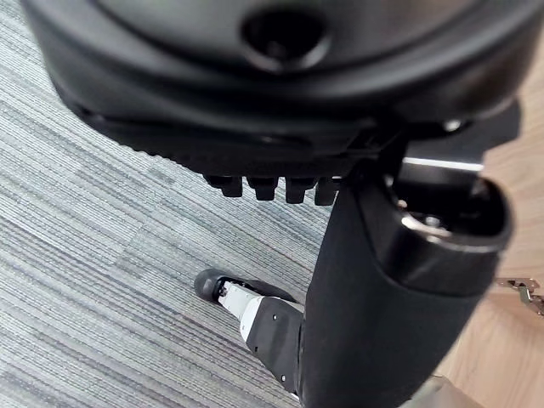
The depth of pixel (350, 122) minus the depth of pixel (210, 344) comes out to -0.440 m.
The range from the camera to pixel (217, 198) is 0.517 m.
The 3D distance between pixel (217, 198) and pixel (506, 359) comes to 0.610 m.
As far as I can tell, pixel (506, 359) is 0.440 m from the camera.
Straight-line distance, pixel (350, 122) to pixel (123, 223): 0.547 m.
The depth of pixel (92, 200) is 0.482 m.
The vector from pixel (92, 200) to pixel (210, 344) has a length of 0.355 m.
